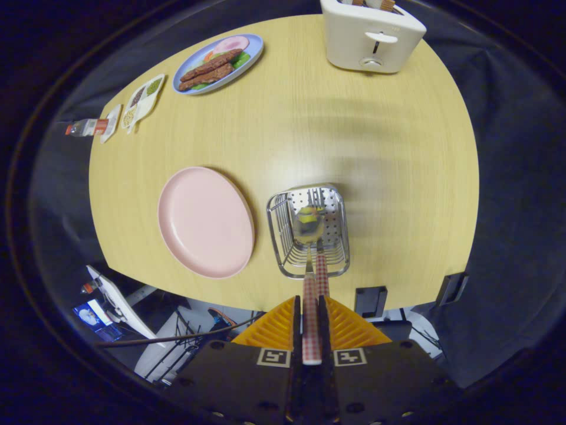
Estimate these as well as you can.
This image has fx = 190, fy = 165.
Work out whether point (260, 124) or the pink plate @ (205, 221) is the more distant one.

pink plate @ (205, 221)

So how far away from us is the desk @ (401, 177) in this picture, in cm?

24

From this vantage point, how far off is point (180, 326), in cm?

155

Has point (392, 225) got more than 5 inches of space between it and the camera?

yep

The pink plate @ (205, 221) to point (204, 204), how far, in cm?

4

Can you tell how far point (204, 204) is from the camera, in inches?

12

